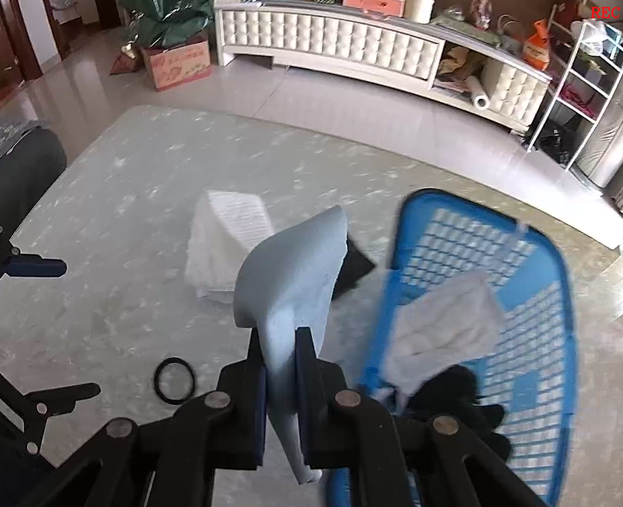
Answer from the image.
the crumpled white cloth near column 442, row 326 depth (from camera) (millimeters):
273
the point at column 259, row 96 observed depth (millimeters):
1301
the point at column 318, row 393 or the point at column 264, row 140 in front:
point at column 318, row 393
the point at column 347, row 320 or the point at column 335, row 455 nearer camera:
point at column 335, row 455
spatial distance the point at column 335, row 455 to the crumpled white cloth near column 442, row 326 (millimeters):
241
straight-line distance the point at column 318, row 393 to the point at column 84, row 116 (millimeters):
1827
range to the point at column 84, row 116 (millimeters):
1243
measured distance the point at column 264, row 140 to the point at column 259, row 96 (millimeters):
1000
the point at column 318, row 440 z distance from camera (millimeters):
65
